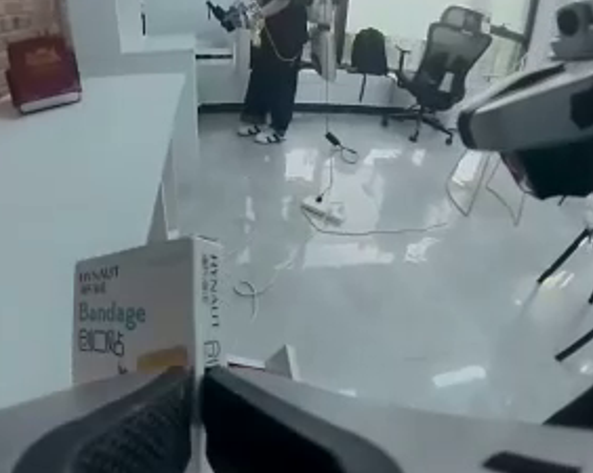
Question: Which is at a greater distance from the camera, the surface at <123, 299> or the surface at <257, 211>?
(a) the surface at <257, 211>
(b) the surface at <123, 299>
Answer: (a)

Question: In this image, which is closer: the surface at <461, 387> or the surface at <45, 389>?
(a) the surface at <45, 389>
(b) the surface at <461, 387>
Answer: (a)

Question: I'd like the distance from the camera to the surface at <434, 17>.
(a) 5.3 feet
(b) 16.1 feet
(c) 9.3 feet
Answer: (c)

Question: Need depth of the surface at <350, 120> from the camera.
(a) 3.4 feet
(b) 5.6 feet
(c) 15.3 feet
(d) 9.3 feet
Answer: (d)

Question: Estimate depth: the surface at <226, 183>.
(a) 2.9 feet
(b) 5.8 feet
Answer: (b)

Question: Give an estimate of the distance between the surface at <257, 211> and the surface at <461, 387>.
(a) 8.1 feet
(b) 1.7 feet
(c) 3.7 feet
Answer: (c)

